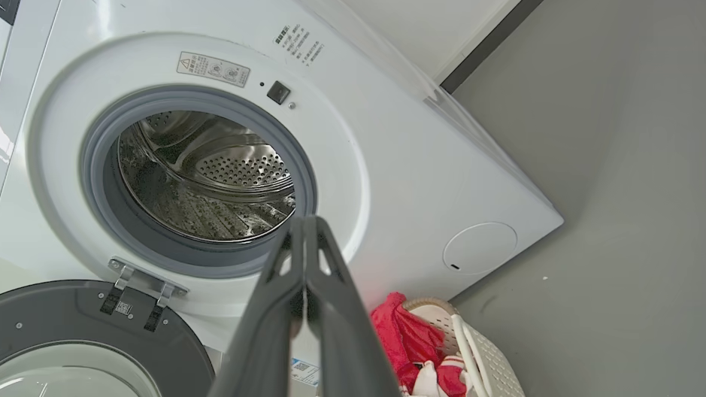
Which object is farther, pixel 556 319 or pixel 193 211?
pixel 193 211

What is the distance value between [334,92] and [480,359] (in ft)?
1.153

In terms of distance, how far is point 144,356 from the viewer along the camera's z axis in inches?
21.55

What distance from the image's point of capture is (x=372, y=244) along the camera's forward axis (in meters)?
0.580

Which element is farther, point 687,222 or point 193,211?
point 193,211

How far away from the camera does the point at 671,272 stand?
492 mm

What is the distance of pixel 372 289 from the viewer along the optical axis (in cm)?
63.7

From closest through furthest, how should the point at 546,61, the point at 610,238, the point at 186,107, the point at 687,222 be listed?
the point at 186,107 < the point at 687,222 < the point at 610,238 < the point at 546,61

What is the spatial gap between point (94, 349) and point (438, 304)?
1.693ft

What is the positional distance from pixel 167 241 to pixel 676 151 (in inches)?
30.71

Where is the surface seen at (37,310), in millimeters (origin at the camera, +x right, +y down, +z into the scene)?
(-462, 165, 478)

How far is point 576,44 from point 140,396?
1.031 meters

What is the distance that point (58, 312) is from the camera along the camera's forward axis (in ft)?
1.614

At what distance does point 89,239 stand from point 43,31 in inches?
12.86

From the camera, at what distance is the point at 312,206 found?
543 mm

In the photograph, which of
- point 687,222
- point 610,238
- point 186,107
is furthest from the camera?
point 610,238

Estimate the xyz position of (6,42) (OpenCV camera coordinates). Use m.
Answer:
(-0.389, -0.178, 0.362)

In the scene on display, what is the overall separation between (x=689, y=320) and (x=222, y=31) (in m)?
0.609

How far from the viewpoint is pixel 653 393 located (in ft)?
1.450

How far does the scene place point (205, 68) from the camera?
417mm

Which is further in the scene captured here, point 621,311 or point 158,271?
point 158,271

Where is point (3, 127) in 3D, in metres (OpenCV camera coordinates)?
(-0.449, -0.093, 0.414)

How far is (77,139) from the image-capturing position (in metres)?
0.447
